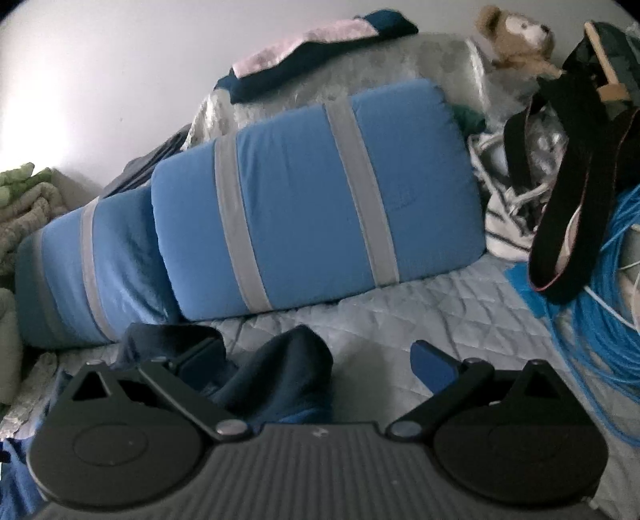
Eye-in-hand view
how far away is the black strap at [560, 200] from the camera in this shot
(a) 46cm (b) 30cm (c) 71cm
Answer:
(b)
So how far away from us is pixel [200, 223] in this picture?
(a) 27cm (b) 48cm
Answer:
(b)
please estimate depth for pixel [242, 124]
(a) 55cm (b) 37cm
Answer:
(a)
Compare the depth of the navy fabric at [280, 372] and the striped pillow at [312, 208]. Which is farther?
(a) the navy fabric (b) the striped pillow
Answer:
(b)
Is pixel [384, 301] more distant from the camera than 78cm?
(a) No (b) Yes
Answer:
(a)
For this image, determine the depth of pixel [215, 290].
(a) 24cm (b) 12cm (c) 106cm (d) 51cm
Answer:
(d)
